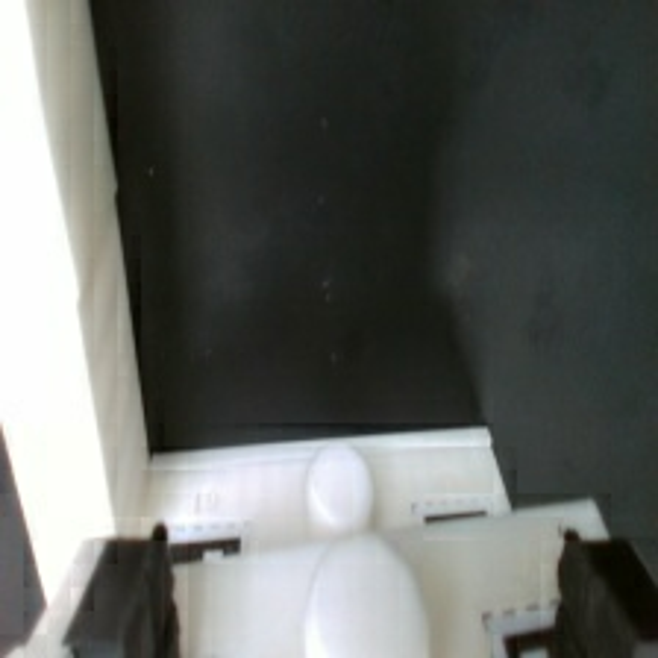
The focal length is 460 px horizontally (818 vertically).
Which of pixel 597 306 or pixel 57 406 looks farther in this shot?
pixel 597 306

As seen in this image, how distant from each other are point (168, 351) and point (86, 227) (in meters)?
0.04

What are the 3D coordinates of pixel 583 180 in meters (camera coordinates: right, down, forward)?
(0.074, -0.024, 0.138)

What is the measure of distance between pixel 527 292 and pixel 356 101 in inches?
2.65

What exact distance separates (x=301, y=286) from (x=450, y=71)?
0.175 feet

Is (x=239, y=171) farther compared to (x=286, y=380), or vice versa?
(x=286, y=380)

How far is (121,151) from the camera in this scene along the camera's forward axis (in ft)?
0.39

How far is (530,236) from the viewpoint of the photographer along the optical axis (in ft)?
0.47

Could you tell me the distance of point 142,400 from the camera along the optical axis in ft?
0.47

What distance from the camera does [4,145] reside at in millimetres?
85

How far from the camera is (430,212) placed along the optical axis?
135mm

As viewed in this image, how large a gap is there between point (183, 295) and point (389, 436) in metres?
0.07

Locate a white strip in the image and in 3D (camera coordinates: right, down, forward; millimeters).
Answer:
(54,324), at (-59, 0, 98)

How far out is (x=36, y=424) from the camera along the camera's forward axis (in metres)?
0.10

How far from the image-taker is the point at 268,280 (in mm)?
136

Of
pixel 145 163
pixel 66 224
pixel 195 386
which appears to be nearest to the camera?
pixel 66 224

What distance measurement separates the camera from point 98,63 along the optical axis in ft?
0.36

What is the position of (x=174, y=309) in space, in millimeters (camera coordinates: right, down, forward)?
(-46, -2, 135)
